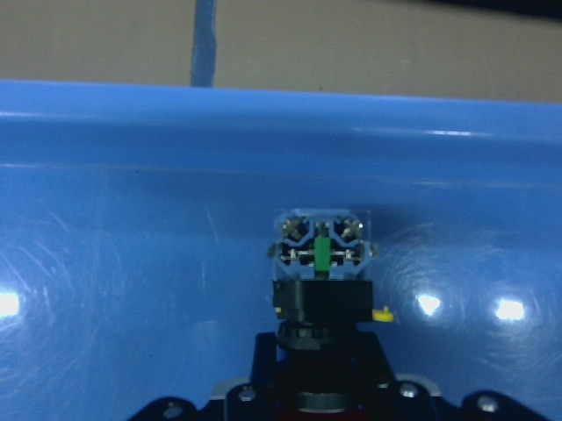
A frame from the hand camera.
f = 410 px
I need to know which is nearer the camera, point column 360, row 403 or point column 92, row 375. -> Point column 360, row 403 is nearer the lens.
What's the distance from my viewpoint to point column 477, row 139? -> About 142 millimeters from the camera.
Compare the depth of point column 131, row 110 and point column 99, row 304; which is closer to the camera? -> It looks like point column 131, row 110 is nearer.
